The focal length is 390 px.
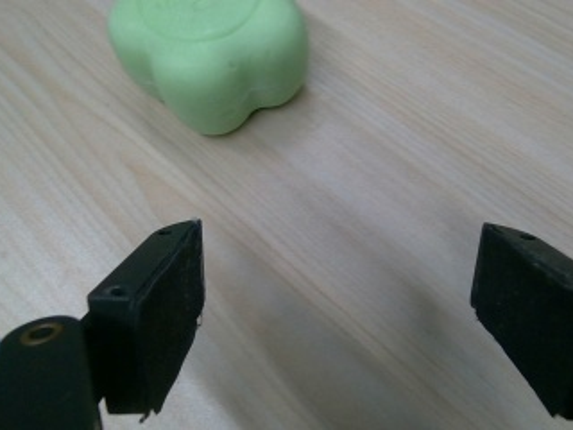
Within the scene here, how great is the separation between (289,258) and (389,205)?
39 mm

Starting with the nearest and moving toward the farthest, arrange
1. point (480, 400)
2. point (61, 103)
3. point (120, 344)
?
point (120, 344)
point (480, 400)
point (61, 103)

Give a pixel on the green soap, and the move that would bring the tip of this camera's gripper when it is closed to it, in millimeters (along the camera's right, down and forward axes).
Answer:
(213, 58), offset (-34, -53, 3)

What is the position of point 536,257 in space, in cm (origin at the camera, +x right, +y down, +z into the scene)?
(4.8, 0.8, 7.3)

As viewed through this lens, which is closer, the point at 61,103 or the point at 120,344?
the point at 120,344

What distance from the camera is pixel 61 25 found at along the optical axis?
0.556 feet

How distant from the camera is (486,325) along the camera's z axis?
0.290ft

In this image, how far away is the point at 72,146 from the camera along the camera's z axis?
14.9 centimetres

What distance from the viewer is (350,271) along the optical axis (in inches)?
4.96

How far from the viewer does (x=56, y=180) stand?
0.145m

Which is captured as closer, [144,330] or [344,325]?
[144,330]

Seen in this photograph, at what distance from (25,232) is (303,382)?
0.357 ft

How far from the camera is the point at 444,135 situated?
139 mm

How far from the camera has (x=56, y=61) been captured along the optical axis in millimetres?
163

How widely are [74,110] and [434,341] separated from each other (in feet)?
0.511

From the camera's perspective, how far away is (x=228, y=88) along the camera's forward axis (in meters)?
0.119

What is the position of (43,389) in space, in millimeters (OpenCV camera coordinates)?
(-31, 22, 50)

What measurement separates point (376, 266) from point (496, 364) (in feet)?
0.149
